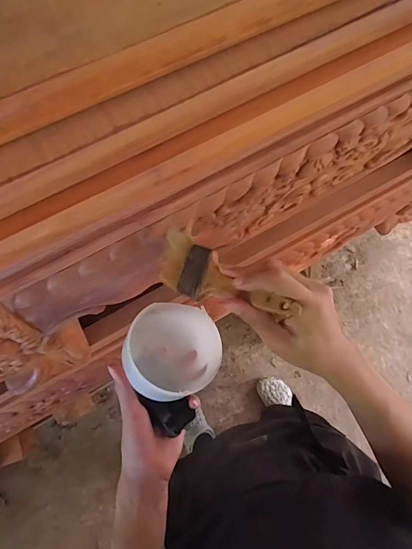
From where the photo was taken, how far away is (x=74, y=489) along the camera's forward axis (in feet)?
4.94

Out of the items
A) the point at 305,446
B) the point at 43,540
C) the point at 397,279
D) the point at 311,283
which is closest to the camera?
the point at 311,283

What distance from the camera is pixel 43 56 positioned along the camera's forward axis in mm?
262

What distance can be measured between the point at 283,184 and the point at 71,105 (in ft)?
0.92

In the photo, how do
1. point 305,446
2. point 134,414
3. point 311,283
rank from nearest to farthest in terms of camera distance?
1. point 311,283
2. point 134,414
3. point 305,446

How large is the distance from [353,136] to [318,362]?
29.0 centimetres

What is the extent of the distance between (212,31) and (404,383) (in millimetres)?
1661

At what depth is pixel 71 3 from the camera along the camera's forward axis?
0.28m

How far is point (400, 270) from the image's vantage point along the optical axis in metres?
1.71

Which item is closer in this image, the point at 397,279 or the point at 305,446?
the point at 305,446

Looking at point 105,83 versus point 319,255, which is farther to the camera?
point 319,255

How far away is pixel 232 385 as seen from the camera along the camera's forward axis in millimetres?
1555

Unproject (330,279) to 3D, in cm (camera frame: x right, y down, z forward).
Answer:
(56.5, 2.4, 166.4)

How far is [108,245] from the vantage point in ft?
1.30

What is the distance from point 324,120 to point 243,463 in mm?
463

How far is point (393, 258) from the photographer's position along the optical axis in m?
1.71

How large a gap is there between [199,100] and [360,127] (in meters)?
0.25

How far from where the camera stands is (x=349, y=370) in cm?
36.6

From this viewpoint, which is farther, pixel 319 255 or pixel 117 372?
pixel 319 255

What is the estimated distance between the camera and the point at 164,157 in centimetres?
31.5

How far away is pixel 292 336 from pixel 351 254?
1.51 metres

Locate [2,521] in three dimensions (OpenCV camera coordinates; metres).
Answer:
(-0.779, 0.947, 1.402)

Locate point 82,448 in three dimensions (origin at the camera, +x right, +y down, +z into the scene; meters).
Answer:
(-0.520, 0.732, 1.543)
